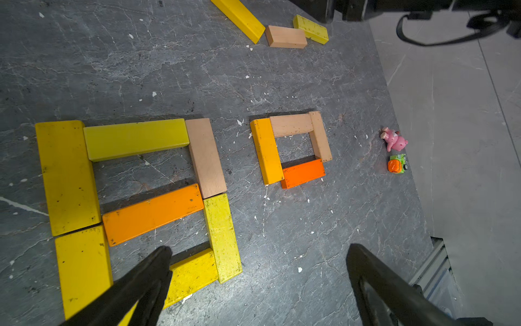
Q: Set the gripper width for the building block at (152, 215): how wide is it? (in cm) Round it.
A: approximately 3 centimetres
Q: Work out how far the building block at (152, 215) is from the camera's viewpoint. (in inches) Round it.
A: approximately 7 inches
